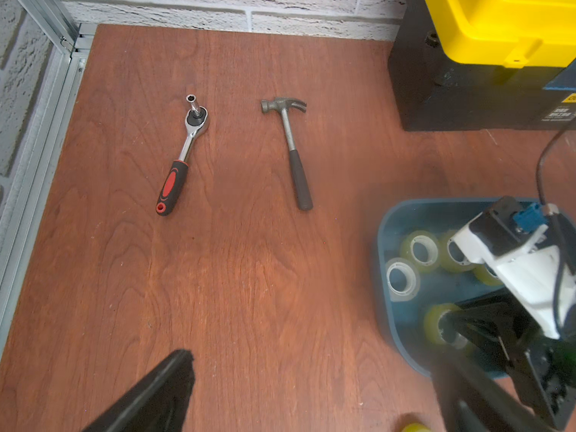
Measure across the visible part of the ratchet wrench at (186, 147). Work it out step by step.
Physical size ≈ 14.4 cm
Edges: (168, 214), (198, 106)
Size in pixels = √((198 - 168)² + (214 - 106)²) = 112 px
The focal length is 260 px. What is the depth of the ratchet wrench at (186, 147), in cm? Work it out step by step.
Depth = focal length × physical size / size in pixels = 260 × 14.4 / 112 = 33.4 cm
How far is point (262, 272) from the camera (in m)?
0.306
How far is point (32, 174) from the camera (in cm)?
34.6
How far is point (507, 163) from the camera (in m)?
0.406
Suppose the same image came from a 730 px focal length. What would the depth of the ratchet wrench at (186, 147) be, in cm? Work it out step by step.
Depth = focal length × physical size / size in pixels = 730 × 14.4 / 112 = 93.9 cm
